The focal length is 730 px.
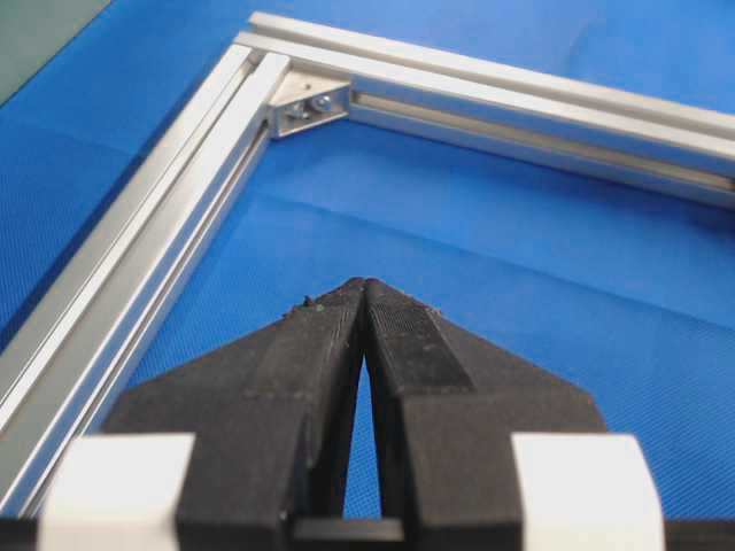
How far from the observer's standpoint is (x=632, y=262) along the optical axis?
0.30 metres

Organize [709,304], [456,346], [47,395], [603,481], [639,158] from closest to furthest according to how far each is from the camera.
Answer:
[603,481]
[456,346]
[47,395]
[709,304]
[639,158]

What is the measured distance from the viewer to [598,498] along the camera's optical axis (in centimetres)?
6.2

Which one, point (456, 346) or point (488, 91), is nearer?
point (456, 346)

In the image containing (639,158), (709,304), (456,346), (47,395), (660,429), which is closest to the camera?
(456,346)

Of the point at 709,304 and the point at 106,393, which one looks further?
the point at 709,304

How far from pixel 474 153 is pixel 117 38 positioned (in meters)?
0.19

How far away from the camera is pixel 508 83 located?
32.1 cm

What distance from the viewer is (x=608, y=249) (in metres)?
0.30

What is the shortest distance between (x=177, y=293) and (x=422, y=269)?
0.10m

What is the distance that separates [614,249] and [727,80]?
0.15 meters

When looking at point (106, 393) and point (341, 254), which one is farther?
point (341, 254)

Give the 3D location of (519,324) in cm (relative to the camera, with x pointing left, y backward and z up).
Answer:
(-6.3, -27.7, -2.0)

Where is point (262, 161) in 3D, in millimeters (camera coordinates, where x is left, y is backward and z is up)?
(41, -324, 48)

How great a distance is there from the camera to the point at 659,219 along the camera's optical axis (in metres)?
0.32

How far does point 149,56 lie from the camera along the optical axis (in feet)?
1.21

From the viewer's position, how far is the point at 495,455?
6.7 cm

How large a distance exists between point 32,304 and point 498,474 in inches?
9.49

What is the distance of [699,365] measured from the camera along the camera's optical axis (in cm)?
27.2

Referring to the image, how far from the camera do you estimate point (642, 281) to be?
0.968 feet

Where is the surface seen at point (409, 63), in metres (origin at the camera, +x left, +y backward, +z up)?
(-0.025, -0.327, 0.093)

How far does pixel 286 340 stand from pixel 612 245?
0.779 feet

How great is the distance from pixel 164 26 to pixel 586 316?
261 millimetres
